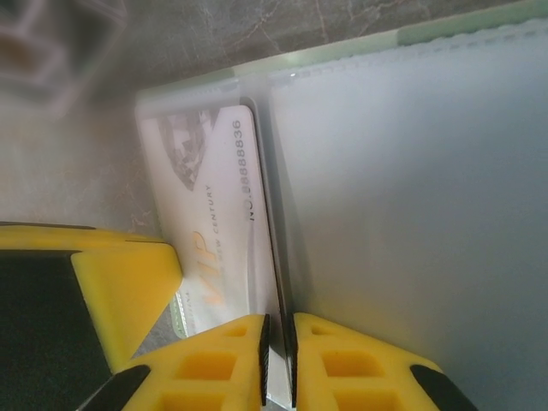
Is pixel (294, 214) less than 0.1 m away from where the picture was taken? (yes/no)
Yes
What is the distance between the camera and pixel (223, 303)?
Roughly 0.108 m
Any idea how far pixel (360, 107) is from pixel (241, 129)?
Roughly 0.031 m
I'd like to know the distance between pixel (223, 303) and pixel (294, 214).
Roughly 0.043 m
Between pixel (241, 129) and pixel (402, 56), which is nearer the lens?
Pixel (402, 56)
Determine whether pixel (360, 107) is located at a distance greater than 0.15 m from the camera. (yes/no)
No
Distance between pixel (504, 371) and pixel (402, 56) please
Roughly 0.063 m
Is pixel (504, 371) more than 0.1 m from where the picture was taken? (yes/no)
No
